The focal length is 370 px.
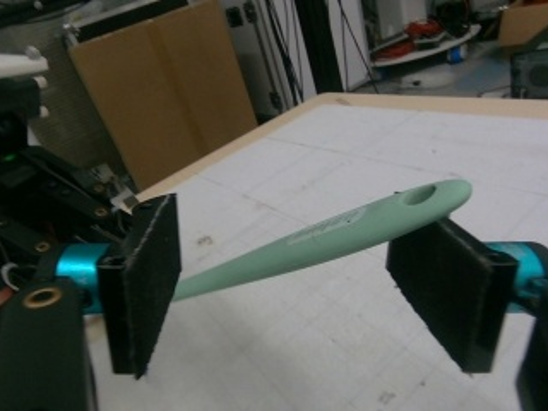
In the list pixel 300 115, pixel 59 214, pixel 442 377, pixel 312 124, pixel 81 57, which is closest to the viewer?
pixel 59 214

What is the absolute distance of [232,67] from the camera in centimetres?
204.0

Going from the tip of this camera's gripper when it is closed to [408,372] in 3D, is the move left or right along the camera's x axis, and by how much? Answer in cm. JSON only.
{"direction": "right", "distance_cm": 7.4}

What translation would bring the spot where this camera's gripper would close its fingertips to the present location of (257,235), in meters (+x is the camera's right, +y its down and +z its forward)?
(-0.017, 0.023, 0.257)

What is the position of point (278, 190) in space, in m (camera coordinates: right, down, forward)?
(0.004, -0.017, 0.436)

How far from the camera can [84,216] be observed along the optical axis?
6.95 inches

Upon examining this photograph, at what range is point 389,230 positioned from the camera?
78 millimetres

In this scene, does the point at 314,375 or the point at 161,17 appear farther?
the point at 161,17

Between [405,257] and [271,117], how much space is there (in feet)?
8.30

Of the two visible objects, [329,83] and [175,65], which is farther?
[175,65]

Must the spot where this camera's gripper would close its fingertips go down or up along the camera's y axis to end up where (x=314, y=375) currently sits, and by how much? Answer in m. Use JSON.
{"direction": "down", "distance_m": 0.096}

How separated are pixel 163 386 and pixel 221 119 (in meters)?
1.95

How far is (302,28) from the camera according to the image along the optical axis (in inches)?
56.95

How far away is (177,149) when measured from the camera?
78.62 inches

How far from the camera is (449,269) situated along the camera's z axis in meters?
0.08

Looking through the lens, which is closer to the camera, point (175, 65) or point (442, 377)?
point (442, 377)

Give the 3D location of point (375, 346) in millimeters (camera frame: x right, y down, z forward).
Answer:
(61, 86, 231)

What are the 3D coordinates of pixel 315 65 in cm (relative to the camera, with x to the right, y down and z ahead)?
(16.3, -55.3, 148.7)

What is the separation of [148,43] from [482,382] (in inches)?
76.43

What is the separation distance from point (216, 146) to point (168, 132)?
28.9cm

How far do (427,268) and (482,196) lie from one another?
0.28 metres

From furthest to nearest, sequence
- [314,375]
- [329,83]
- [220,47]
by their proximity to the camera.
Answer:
1. [220,47]
2. [329,83]
3. [314,375]

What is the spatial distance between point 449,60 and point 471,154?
2.79 m

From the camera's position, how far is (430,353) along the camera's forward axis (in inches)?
8.60

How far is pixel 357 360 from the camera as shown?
0.23m

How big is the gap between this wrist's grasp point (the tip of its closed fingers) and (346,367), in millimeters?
149

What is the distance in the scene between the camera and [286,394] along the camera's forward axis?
0.719 ft
